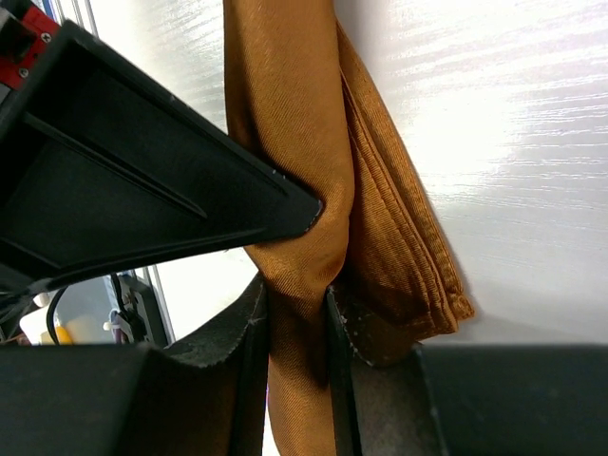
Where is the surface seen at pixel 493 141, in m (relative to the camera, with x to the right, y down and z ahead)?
(0.048, -0.022, 0.092)

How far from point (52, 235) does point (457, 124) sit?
111 mm

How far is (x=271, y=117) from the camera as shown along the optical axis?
0.109 meters

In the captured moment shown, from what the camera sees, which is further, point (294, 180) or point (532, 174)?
point (294, 180)

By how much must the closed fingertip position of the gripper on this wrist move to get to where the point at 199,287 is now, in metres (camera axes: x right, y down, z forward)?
(-0.064, 0.017, 0.089)

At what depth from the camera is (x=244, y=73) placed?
10.9cm

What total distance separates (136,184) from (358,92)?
7.0 cm

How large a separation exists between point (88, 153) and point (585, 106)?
0.118m

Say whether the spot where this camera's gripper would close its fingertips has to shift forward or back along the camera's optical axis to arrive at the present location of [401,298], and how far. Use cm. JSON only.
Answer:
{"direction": "back", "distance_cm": 2.6}

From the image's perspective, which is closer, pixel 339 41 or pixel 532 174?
pixel 532 174

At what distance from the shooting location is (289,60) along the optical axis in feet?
0.338

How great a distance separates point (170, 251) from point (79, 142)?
36 mm

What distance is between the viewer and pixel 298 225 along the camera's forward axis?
0.114 m

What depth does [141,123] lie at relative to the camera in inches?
3.90

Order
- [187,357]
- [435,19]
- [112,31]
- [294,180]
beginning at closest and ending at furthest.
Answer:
1. [187,357]
2. [435,19]
3. [294,180]
4. [112,31]

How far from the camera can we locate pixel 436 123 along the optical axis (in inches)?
3.98

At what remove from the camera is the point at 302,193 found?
0.368ft

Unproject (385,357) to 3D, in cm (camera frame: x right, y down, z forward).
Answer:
(1.5, 2.4, 6.8)

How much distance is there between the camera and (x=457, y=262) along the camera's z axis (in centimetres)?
10.9

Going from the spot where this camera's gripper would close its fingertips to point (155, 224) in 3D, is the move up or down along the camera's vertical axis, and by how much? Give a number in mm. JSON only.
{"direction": "up", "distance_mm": 22}

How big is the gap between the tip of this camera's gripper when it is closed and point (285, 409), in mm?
47

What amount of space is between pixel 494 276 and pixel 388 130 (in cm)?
5.1

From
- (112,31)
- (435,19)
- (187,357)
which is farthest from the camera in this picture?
(112,31)

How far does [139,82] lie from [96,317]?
461 millimetres

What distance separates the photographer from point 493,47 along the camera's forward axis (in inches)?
3.39

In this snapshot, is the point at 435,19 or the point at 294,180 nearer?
the point at 435,19

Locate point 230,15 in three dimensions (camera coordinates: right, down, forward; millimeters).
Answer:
(-21, -61, 106)
